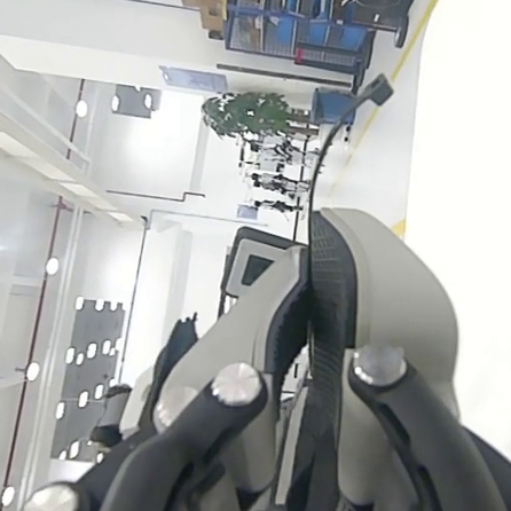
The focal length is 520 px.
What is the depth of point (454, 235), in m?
0.540
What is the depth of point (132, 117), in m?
7.358
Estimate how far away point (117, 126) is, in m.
7.392
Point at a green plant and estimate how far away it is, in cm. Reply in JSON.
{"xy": [234, 116], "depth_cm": 588.8}
